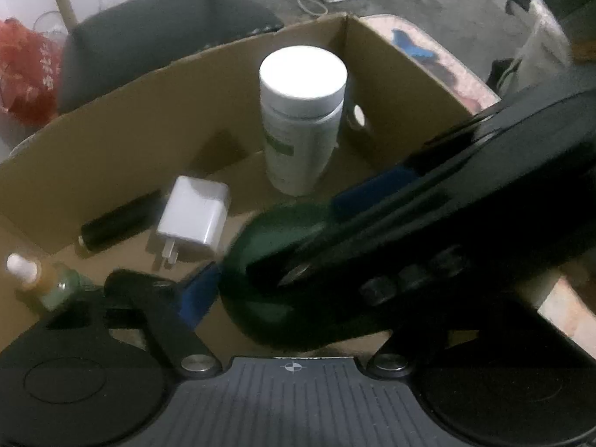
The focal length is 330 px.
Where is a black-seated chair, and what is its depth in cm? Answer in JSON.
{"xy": [163, 32], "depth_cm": 47.3}
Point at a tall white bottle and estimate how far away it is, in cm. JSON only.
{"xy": [300, 122], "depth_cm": 18.5}
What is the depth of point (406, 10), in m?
1.341
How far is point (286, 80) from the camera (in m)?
0.173
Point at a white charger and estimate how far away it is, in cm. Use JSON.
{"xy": [193, 220], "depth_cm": 21.4}
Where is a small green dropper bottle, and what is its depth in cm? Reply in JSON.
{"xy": [48, 279], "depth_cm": 14.1}
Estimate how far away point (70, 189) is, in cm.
18.8
